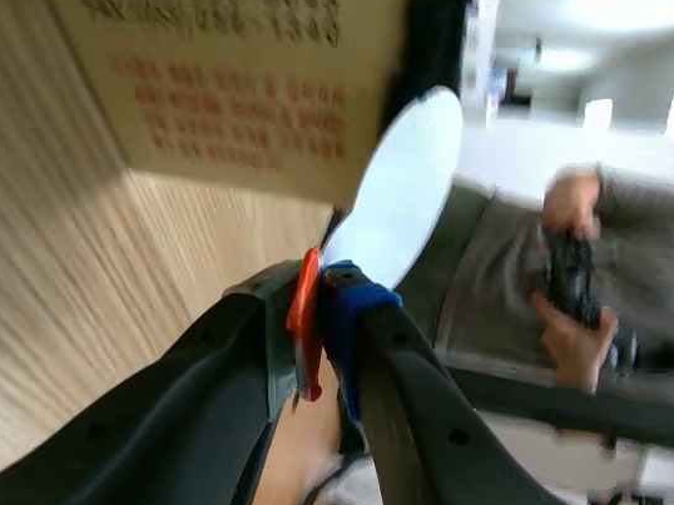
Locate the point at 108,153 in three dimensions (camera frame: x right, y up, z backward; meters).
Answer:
(-0.084, 0.036, -0.185)

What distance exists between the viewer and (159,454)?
0.213ft

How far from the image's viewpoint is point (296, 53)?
0.130 m

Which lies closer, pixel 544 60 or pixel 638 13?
pixel 638 13

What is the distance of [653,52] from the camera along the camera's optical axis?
2215 mm

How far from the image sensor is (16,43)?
5.63 inches

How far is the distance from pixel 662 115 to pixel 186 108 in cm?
253.5

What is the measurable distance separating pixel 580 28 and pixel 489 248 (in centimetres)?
193.2

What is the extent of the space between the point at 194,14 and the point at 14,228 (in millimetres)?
86

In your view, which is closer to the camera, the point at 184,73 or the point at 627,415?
the point at 184,73

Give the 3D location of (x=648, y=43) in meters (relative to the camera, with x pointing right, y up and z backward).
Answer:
(1.460, 0.984, -2.220)

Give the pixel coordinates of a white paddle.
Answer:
(401, 193)

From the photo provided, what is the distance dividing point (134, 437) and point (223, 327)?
0.030 meters

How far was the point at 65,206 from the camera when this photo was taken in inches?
6.76

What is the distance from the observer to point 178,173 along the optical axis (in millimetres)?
182

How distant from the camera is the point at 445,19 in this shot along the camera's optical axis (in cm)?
11.3

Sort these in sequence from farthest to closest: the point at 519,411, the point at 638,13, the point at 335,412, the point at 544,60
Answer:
the point at 544,60 > the point at 638,13 > the point at 519,411 > the point at 335,412

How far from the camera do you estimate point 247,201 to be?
1.007ft
